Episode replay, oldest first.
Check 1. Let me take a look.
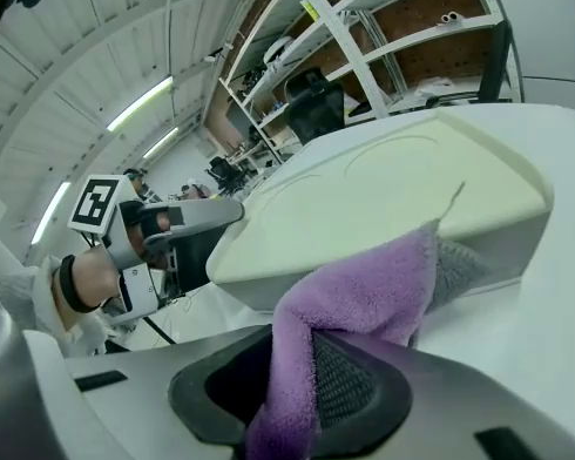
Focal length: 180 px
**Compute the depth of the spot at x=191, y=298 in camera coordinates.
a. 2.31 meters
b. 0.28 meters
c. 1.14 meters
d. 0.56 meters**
a.

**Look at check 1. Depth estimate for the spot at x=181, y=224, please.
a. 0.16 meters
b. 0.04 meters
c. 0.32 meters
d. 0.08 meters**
a.

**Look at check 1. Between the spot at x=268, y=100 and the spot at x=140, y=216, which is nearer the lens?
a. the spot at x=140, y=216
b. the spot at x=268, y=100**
a.

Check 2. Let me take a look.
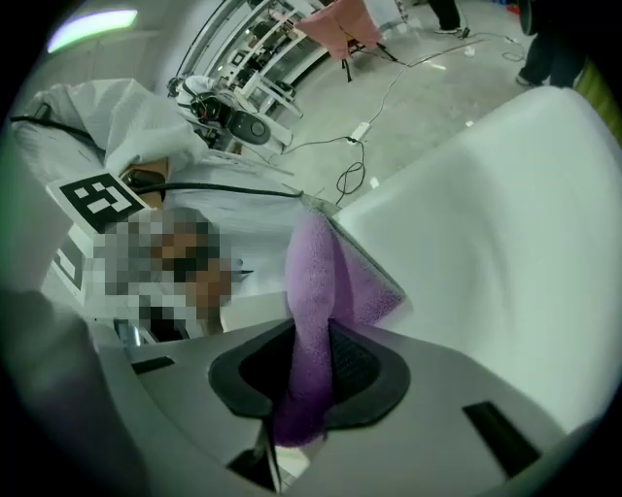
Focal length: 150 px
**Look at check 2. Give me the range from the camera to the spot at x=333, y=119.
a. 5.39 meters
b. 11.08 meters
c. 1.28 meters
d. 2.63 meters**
c.

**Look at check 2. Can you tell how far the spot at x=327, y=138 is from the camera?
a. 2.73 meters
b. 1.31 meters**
b.

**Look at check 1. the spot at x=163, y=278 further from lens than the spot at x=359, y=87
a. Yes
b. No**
b.

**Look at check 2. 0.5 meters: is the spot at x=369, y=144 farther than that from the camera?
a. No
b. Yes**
b.

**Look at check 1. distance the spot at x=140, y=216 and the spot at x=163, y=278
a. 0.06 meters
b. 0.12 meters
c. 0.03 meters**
a.

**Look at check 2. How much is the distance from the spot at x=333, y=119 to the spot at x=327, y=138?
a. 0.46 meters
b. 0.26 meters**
b.

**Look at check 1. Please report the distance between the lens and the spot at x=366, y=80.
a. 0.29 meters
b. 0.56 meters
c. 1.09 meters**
c.

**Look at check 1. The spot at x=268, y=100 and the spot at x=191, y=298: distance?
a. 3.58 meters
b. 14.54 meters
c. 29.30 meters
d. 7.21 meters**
a.

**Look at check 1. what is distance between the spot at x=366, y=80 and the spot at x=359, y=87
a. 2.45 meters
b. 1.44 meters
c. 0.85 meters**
c.

